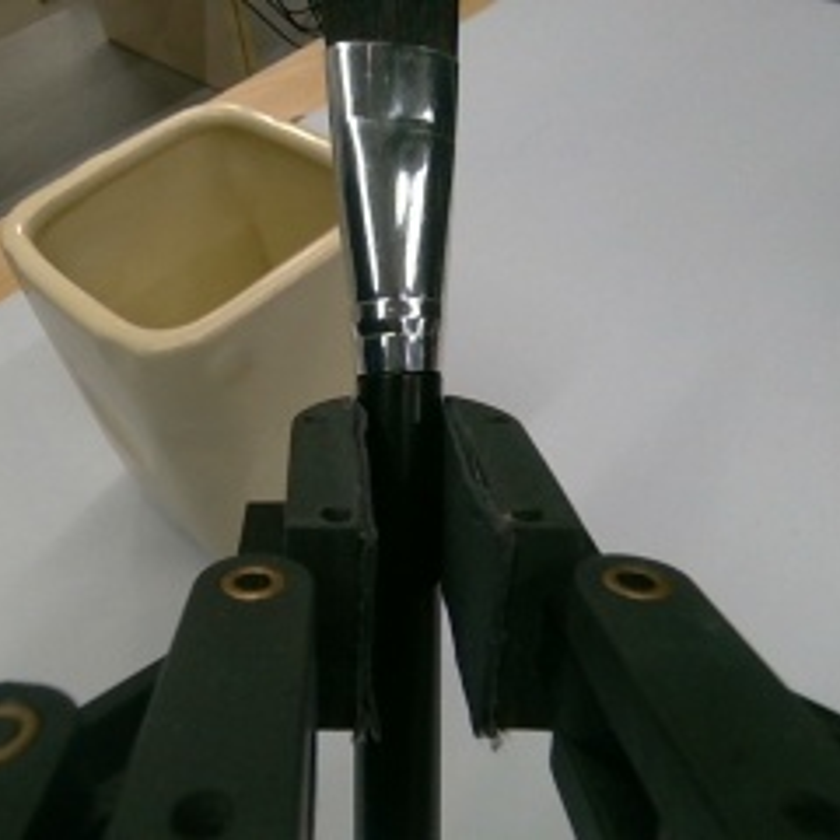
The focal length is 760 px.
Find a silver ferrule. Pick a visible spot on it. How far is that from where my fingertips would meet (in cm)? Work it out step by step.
Where the fingertips would meet: at (387, 470), depth: about 11.4 cm
Silver ferrule: at (390, 78), depth: about 8.7 cm
Ahead = object depth - fingertip depth = 8.7 - 11.4 = -2.7 cm
Right of the fingertips: about -0.2 cm
Down from the fingertips: about -4.7 cm
Straight-line distance = sqrt(ahead^2 + right^2 + down^2) = sqrt((-2.7)^2 + (-0.2)^2 + (-4.7)^2) = 5.4 cm
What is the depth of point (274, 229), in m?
0.235
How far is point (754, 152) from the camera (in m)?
0.345
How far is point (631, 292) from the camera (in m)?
0.299
